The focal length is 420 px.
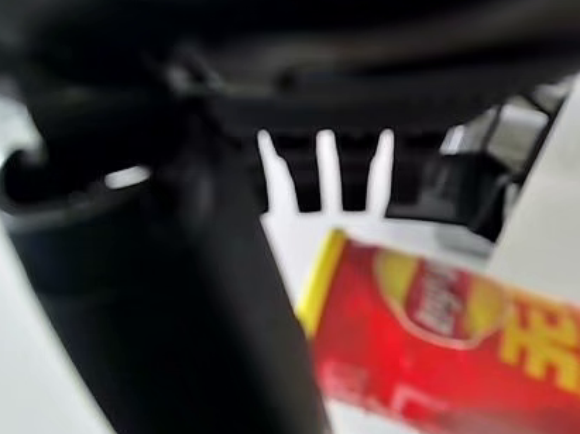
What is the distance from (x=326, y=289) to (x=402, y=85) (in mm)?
105

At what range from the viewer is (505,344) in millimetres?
133

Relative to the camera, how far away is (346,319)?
14.6 cm

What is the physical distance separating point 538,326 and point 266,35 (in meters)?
0.14

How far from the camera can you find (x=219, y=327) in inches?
2.60

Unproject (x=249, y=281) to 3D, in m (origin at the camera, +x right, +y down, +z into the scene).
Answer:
(-0.006, 0.010, 0.070)

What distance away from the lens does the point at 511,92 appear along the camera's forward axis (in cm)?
5.7

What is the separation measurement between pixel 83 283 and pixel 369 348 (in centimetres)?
10.3

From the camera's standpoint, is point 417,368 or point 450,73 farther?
point 417,368

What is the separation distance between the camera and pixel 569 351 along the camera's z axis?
130mm

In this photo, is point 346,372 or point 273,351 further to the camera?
point 346,372

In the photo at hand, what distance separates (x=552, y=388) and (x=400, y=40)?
0.418 ft

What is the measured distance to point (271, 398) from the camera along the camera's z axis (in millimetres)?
71

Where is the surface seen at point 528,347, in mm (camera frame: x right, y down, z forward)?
(80, 44, 132)

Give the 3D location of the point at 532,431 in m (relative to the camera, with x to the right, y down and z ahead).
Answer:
(0.077, 0.069, 0.125)

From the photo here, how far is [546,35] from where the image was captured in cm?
4.8

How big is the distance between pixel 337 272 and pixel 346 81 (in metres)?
0.10

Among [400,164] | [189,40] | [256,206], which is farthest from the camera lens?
[400,164]

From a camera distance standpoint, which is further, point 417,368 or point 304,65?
point 417,368

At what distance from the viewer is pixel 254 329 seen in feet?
0.23

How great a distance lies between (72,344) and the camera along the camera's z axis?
2.58 inches

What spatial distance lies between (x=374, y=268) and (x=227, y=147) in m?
0.10

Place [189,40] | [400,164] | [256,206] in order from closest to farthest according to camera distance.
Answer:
1. [189,40]
2. [256,206]
3. [400,164]
